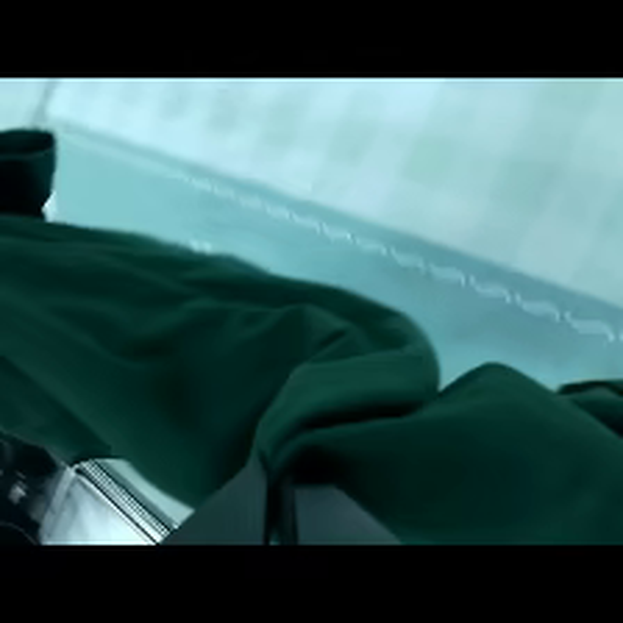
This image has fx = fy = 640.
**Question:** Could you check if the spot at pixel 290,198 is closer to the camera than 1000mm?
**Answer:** yes

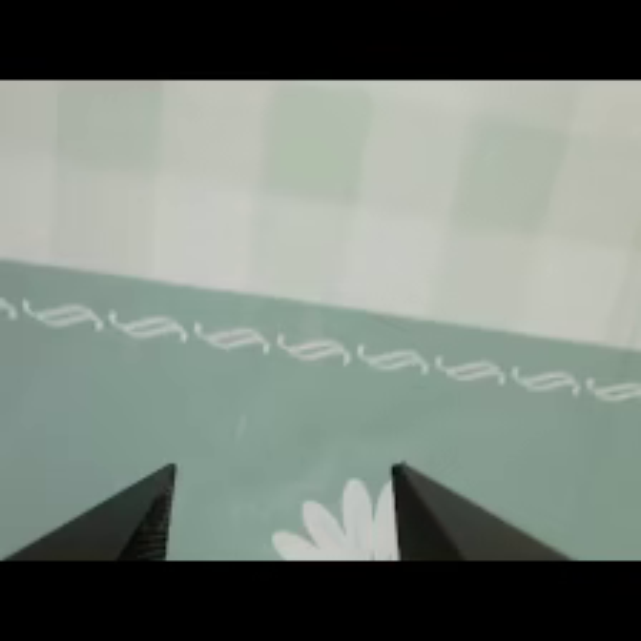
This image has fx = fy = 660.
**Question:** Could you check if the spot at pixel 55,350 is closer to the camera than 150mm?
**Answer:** no

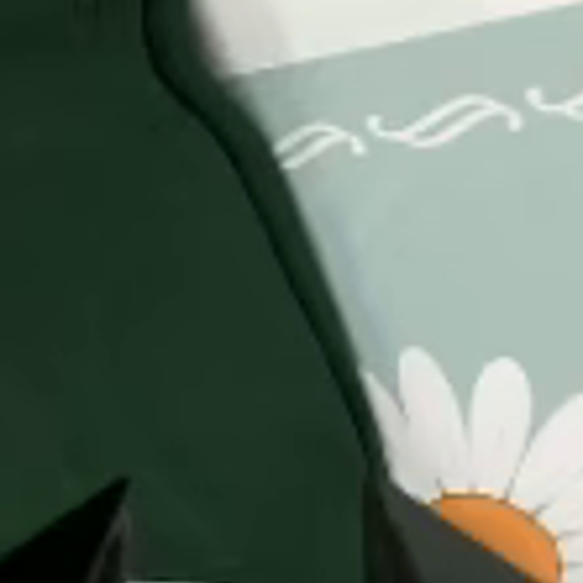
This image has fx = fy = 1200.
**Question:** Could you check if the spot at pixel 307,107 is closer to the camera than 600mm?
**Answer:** yes

